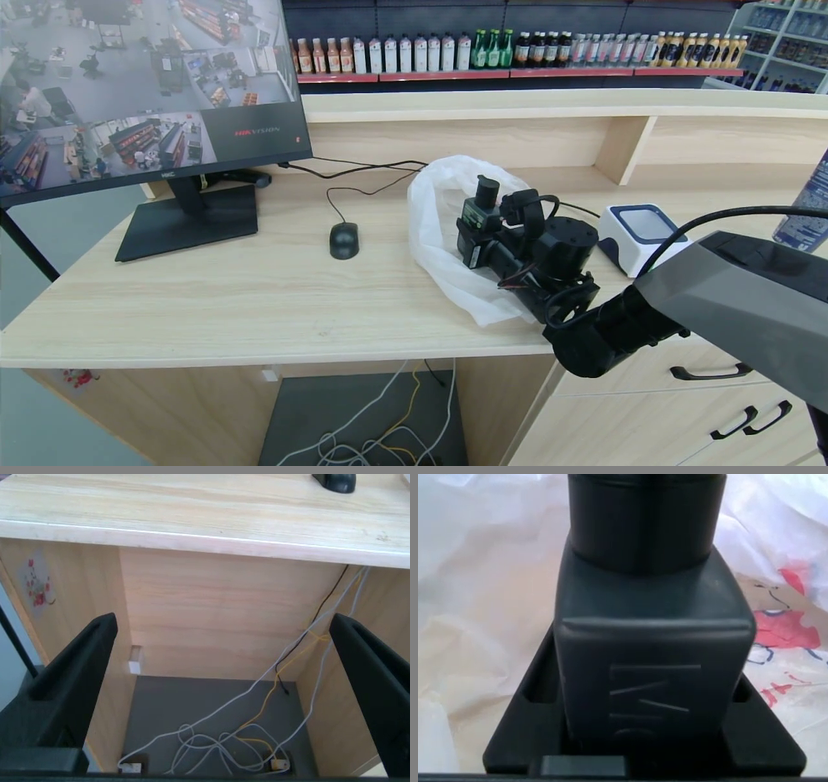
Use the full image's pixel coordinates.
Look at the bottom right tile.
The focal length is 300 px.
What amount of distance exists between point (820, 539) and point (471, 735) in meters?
0.220

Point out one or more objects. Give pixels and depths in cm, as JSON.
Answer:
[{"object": "dark bottle", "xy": [652, 652], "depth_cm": 5.6}]

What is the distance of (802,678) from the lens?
17.1 centimetres

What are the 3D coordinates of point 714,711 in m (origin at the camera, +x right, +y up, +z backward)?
(0.020, -0.019, -0.068)

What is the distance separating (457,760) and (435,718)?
2.2 cm

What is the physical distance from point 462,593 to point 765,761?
5.92 inches

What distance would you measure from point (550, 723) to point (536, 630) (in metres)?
0.129

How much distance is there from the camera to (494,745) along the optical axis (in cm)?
6.7

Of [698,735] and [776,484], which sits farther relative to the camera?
[776,484]

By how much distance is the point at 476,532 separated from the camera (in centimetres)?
14.6

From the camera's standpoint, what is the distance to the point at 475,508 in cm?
13.8

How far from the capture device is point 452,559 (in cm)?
14.2

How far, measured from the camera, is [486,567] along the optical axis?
16.0 cm

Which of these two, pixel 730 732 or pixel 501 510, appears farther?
pixel 501 510

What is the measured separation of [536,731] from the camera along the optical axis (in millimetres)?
71

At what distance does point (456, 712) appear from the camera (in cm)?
14.3

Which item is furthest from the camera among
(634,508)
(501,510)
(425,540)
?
(501,510)

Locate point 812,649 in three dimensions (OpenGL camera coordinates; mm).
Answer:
(112, -13, -183)
